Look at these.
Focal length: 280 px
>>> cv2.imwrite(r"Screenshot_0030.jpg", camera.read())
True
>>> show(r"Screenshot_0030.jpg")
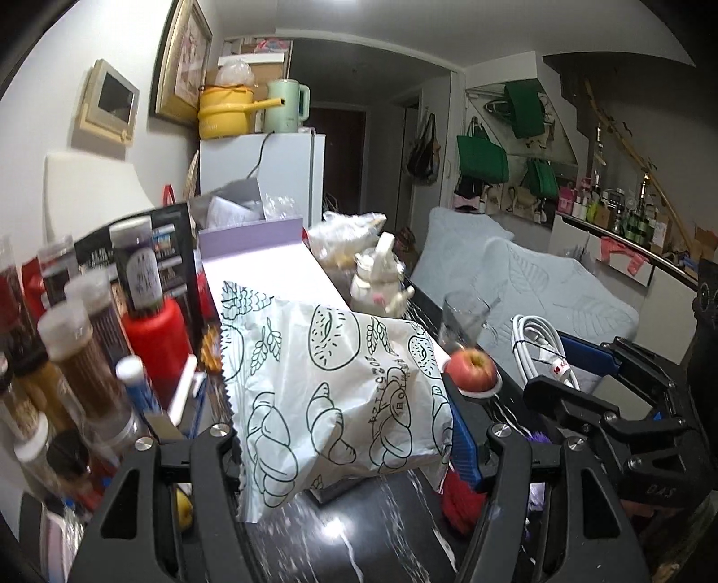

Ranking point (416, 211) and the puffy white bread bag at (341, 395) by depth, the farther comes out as point (416, 211).
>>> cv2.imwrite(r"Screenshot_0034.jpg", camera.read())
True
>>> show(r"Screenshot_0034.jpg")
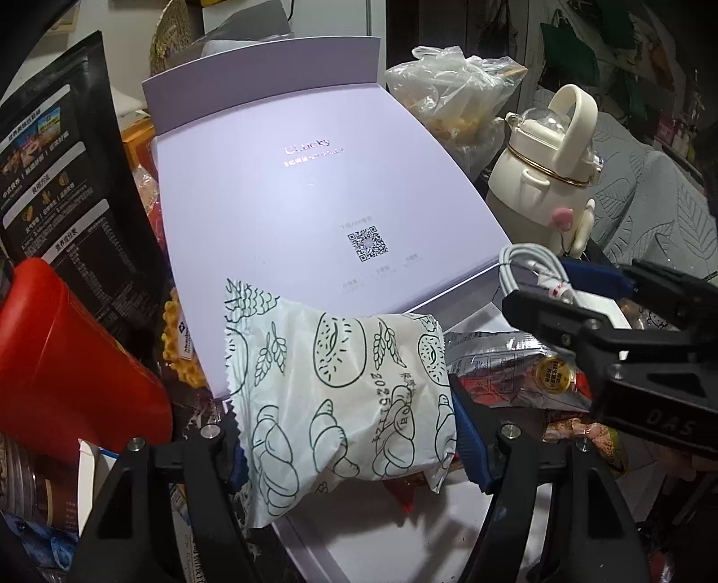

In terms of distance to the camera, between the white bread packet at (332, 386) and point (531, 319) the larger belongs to point (531, 319).
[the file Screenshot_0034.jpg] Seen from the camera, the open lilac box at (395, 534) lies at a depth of 11.9 cm.
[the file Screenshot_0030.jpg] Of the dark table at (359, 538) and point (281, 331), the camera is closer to point (281, 331).
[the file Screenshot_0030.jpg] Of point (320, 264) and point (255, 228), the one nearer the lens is point (255, 228).
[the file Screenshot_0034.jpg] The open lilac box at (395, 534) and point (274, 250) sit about 18.0 cm from each other.
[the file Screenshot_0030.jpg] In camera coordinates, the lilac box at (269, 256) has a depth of 51.8 cm.
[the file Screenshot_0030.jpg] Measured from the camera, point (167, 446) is 6.6 cm away.
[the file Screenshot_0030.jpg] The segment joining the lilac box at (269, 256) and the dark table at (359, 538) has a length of 48.9 cm.
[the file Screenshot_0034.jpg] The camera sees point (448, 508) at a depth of 12.7 cm.
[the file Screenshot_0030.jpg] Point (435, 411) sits 8.9 cm from the camera.
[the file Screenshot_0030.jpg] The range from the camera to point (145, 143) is 49.3 cm.
